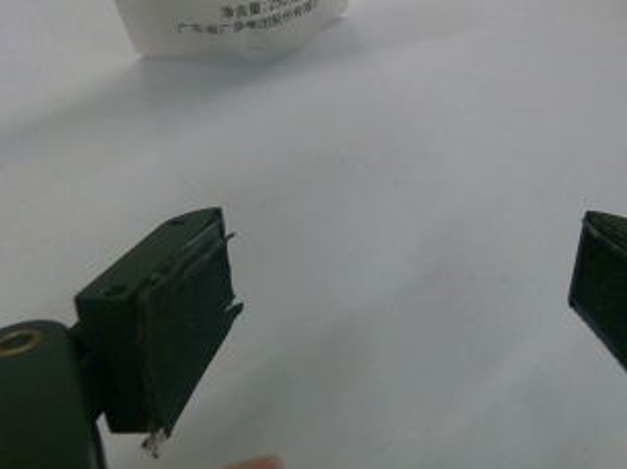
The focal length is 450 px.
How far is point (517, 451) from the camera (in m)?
0.134
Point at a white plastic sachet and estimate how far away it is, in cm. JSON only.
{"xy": [175, 25], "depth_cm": 19.1}
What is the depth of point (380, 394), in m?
0.139
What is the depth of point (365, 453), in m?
0.129
